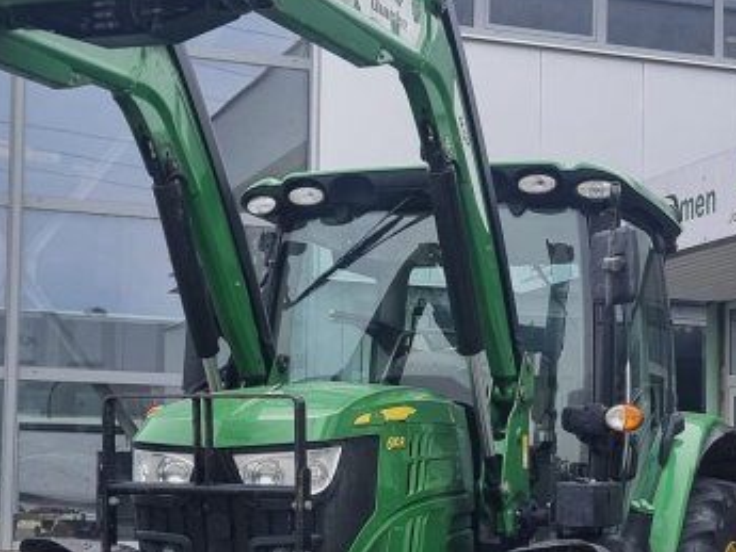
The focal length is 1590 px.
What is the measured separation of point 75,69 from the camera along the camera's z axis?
538 centimetres

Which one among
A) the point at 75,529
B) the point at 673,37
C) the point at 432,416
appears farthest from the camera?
the point at 673,37

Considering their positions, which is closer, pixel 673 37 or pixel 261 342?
pixel 261 342

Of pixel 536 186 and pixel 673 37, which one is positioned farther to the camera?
pixel 673 37

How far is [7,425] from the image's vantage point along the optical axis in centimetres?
1216

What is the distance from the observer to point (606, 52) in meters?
14.0

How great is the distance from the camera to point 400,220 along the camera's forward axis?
6.25 meters

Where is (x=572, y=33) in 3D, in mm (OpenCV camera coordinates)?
(1794, -2122, 14067)

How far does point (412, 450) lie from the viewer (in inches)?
215

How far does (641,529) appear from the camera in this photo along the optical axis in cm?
645

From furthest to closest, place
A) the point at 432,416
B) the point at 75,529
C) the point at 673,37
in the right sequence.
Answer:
the point at 673,37
the point at 75,529
the point at 432,416

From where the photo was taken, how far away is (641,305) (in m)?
6.68

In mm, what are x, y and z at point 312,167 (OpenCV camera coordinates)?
(-454, -890, 13210)

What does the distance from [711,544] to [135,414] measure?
19.8 ft

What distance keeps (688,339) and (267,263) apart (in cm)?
780

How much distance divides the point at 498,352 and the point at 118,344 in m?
7.23

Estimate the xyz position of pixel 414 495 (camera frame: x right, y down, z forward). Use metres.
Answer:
(0.16, 0.75, 5.43)

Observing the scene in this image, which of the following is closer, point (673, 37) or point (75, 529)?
point (75, 529)

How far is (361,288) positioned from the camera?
6247 millimetres

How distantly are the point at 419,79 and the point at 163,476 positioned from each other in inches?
63.0

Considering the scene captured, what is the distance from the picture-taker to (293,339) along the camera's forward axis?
20.6ft

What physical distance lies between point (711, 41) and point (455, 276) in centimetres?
963

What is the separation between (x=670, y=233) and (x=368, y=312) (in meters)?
1.91
